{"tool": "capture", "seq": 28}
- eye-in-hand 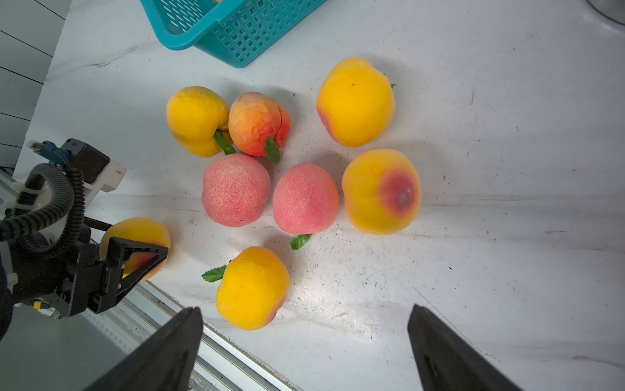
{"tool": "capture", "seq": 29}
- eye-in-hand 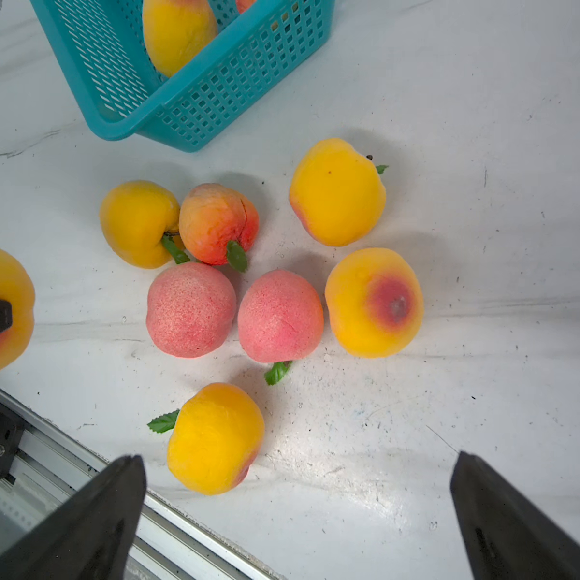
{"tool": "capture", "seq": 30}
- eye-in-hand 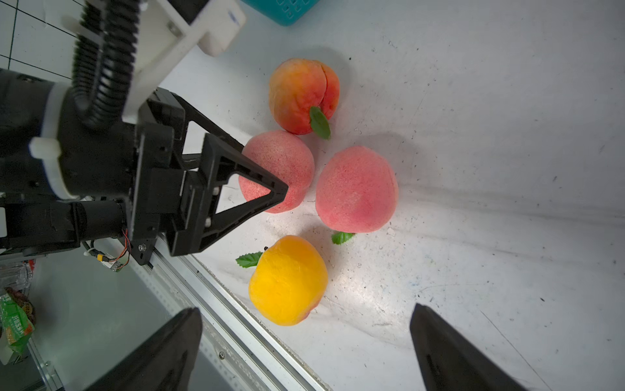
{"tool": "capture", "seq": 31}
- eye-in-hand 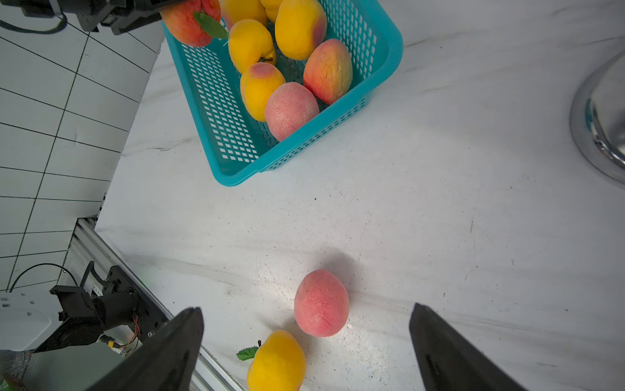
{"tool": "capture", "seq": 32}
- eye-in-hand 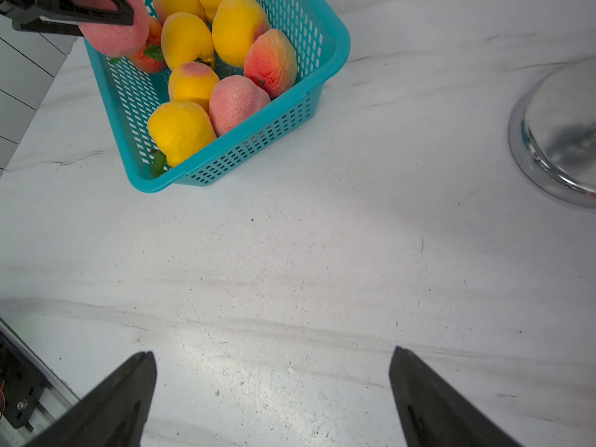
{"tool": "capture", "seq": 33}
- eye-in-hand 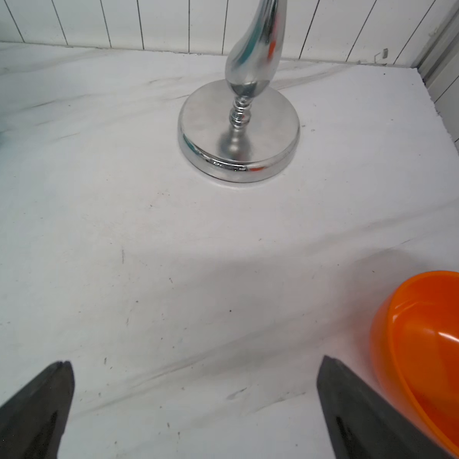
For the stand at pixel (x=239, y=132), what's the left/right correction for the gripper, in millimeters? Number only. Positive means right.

50

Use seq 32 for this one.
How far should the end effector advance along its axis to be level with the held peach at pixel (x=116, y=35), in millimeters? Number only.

261

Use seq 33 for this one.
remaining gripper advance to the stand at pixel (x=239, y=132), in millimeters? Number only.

248

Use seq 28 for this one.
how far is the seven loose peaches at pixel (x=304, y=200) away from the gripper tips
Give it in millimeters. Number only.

121

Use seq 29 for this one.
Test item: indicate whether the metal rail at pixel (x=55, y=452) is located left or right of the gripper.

left

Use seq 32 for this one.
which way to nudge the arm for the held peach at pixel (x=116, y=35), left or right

left

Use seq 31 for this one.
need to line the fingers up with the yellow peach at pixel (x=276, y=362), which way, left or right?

left

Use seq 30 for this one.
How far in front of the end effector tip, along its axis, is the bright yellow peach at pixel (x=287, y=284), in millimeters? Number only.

77

